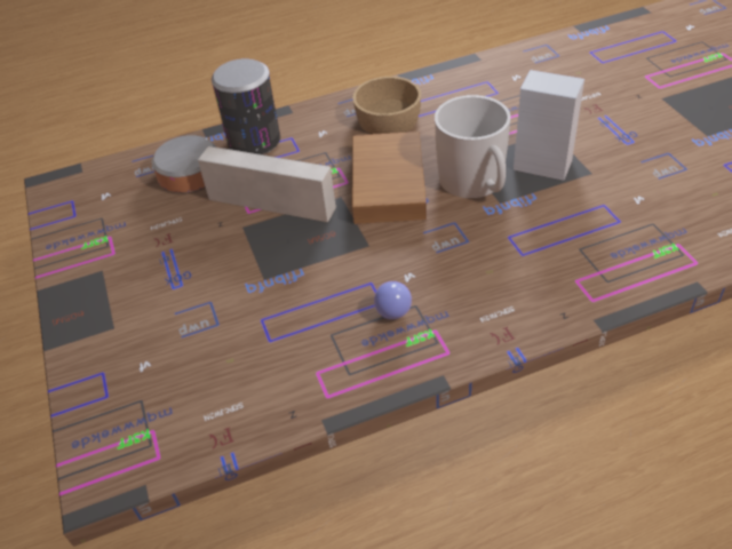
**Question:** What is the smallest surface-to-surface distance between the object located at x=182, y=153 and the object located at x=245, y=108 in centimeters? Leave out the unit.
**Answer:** 2

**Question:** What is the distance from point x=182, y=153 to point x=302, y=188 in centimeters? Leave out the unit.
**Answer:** 19

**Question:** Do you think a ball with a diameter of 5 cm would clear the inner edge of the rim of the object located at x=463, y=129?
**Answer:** Yep

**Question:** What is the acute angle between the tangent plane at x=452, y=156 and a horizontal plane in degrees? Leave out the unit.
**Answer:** 88

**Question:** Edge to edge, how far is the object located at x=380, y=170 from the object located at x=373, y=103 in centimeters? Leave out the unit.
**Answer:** 3

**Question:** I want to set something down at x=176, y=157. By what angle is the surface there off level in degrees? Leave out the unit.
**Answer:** 0

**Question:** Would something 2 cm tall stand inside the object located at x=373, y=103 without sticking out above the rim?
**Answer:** Yep

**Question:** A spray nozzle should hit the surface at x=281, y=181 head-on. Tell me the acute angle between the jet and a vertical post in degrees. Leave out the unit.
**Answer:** 90

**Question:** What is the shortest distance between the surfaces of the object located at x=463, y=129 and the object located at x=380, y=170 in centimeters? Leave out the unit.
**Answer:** 2

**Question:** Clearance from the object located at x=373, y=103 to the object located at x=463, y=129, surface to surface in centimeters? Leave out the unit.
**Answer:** 8

